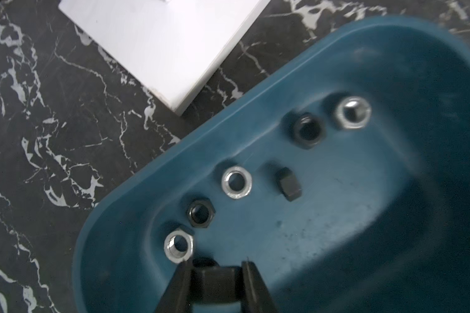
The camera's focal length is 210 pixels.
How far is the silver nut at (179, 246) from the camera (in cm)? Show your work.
Actual size ≈ 2.5 cm
Endpoints: (165, 237), (192, 255)
Size in the image = √((192 - 165)² + (255 - 237)²) = 32 px
Depth = focal length · actual size / size in the image = 210 · 2.5 / 32 = 16.4 cm
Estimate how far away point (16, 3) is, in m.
0.218
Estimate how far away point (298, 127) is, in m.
0.160
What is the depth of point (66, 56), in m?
0.206
